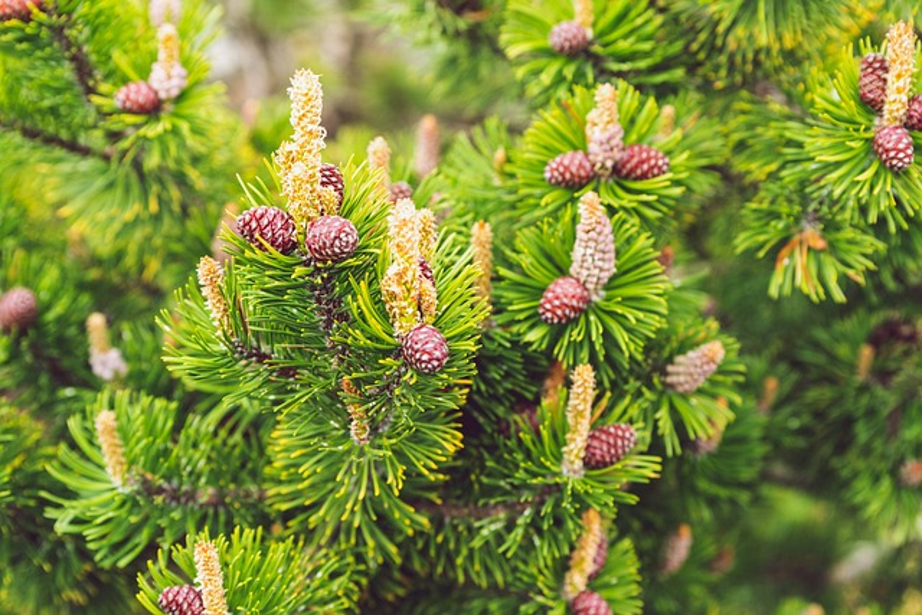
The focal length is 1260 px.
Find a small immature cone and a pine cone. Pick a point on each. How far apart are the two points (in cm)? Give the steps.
Small immature cone: at (306, 153), depth: about 51.6 cm
Pine cone: at (268, 228), depth: about 52.7 cm
Offset across the image: about 3.5 cm
Depth offset = 52.7 - 51.6 = 1.1 cm
Total distance = sqrt(offset across the image^2 + depth offset^2) = sqrt(3.5^2 + 1.1^2) = 3.7 cm
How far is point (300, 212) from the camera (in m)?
0.53
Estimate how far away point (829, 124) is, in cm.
63.8
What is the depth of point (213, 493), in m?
0.64
